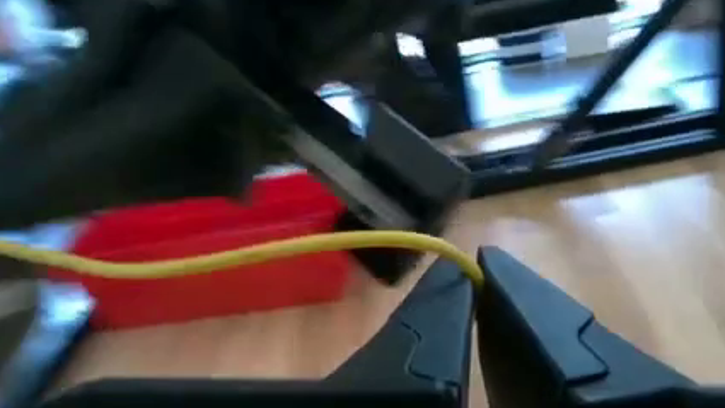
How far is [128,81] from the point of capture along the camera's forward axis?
0.166m

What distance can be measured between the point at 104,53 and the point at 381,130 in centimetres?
8.2

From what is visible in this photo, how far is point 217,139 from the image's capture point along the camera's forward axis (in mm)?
170

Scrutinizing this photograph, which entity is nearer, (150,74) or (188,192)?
(150,74)

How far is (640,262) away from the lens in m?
0.496

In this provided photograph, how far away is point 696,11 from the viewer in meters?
0.564

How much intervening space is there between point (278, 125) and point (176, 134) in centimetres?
2.9

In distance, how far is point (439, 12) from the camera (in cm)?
24.5

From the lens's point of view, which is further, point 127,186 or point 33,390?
point 33,390

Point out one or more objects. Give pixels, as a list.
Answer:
- yellow cord [198, 263]

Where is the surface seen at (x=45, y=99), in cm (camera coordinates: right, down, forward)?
(-8.6, -2.9, 15.7)

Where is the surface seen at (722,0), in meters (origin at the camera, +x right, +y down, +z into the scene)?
(0.380, -0.215, 0.543)

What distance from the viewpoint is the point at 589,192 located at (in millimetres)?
612

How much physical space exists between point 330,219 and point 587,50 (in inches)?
101.42

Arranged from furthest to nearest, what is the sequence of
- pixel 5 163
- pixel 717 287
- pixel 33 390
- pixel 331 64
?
pixel 33 390
pixel 717 287
pixel 331 64
pixel 5 163

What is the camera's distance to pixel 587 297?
47.7 centimetres

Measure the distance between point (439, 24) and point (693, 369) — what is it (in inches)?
12.55

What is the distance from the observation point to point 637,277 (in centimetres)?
48.0
